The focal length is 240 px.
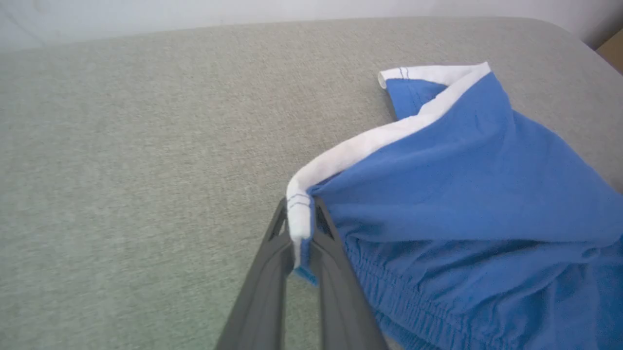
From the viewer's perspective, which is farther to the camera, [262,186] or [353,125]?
[353,125]

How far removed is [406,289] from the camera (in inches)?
4.82

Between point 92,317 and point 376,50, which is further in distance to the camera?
point 376,50

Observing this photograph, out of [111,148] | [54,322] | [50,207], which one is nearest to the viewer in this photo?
[54,322]

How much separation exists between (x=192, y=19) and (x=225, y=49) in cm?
17.1

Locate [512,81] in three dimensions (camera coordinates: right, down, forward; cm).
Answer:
(23.0, -11.8, 26.2)

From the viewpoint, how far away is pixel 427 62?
9.87 inches

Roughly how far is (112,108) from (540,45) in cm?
53.1

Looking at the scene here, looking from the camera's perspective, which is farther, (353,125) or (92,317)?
(353,125)

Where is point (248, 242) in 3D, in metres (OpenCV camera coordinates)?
(-0.034, 0.031, 0.131)

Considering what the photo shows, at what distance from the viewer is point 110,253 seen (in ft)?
0.390

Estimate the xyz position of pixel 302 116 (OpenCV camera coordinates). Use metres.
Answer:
(-0.007, -0.052, 0.181)

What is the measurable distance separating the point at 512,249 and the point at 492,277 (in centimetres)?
2.8

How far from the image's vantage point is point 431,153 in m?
0.153

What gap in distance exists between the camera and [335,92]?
0.662 feet

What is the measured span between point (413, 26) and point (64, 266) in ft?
1.301

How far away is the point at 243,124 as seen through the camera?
0.170 metres

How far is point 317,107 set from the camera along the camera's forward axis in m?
0.189

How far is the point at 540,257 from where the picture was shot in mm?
130

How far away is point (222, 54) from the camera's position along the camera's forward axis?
212 mm

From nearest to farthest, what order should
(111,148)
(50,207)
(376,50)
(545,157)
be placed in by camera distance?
(50,207) < (111,148) < (545,157) < (376,50)

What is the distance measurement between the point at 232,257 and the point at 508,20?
0.526m

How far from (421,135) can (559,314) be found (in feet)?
0.418
